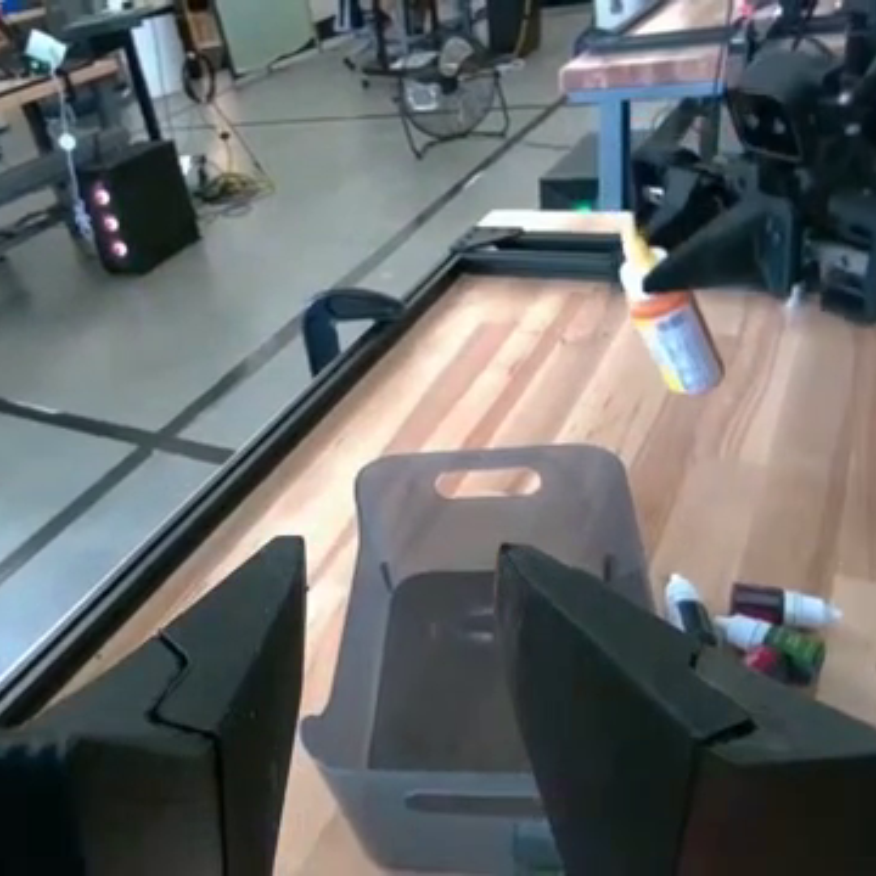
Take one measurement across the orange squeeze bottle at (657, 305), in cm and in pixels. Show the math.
Actual size ~ 3.1 cm
Edges: (630, 319), (684, 292)
Size in the image = sqrt((684 - 630)**2 + (319 - 292)**2) = 60 px
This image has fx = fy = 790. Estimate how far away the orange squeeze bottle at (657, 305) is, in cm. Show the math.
Distance from the camera = focal length * actual size / size in the image = 790 * 3.1 / 60 = 40.8 cm
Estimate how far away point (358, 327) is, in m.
0.744
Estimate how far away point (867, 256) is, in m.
0.381
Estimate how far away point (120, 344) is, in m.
2.974
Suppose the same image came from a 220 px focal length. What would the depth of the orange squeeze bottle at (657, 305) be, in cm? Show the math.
Distance from the camera = focal length * actual size / size in the image = 220 * 3.1 / 60 = 11.4 cm
